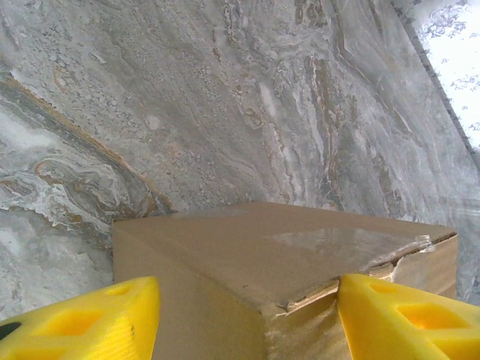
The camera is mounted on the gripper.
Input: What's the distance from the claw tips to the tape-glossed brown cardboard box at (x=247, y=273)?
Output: I estimate 13 mm.
